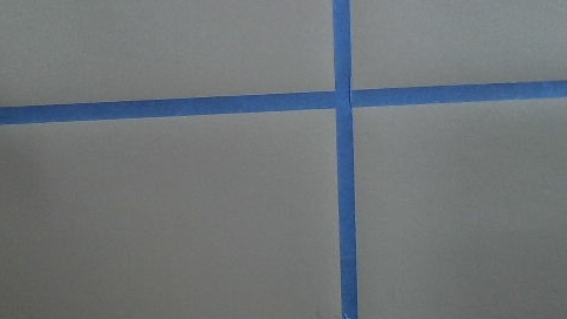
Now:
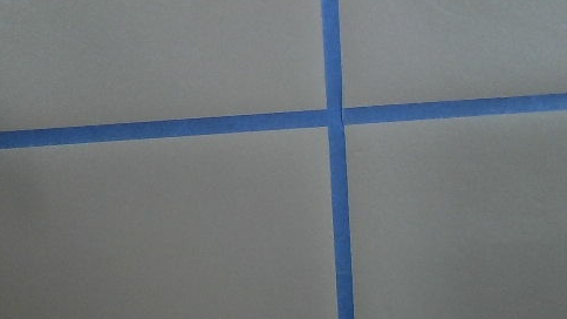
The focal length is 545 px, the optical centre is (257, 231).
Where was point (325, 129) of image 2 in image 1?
[332, 111]
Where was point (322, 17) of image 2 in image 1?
out of view
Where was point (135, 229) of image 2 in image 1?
[137, 209]
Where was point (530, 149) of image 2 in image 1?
[539, 136]
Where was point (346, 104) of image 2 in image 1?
[354, 86]
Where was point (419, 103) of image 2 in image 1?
[429, 87]
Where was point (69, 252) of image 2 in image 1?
[70, 231]
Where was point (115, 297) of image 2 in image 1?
[116, 278]
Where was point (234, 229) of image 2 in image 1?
[238, 211]
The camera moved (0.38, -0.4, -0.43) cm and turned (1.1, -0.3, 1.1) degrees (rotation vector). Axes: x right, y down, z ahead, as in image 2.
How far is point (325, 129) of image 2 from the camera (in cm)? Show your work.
In image 1: (332, 111)
Lens distortion: small
Without the rotation = (332, 111) rotated by (-1.1, 0.3, -1.1) degrees = (332, 120)
Parallax in y = 120 - 129 = -9 px, too small to triangulate
Depth ≈ 32.2 cm
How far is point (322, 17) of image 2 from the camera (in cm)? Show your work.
In image 1: out of view, so can't triangulate
Depth ≈ 31.5 cm
